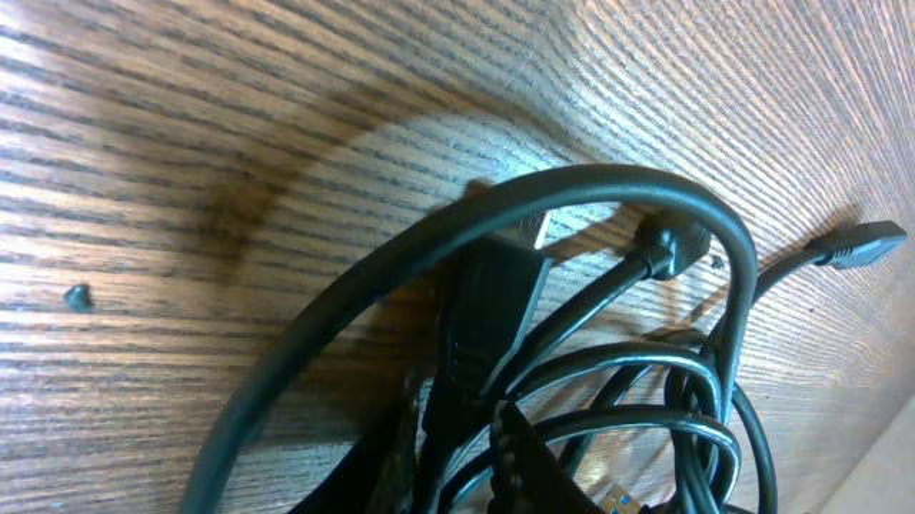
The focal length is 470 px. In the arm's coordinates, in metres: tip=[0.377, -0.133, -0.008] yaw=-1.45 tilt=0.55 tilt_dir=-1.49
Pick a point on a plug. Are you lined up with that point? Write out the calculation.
Plug: pixel (855, 244)
Going straight down, the gripper lands at: (453, 422)
Offset right in the picture: about 0.177 m
Offset up in the picture: about -0.001 m
Picture right, in the arm's axes = (cos(yaw), sin(yaw)) = (cos(-1.45), sin(-1.45)) = (0.121, -0.993)
Picture up, in the arm's axes = (-sin(yaw), cos(yaw)) = (0.993, 0.121)
Move = offset right * picture right + offset up * picture up = 0.177 * (0.121, -0.993) + (-0.001) * (0.993, 0.121) = (0.020, -0.176) m
Goal = tip + move = (0.377, -0.133) + (0.020, -0.176) = (0.397, -0.309) m
Distance to move = sqrt(0.020^2 + (-0.176)^2) = 0.177 m
Lined up (within 0.02 m)? 0.177 >= 0.02, so no
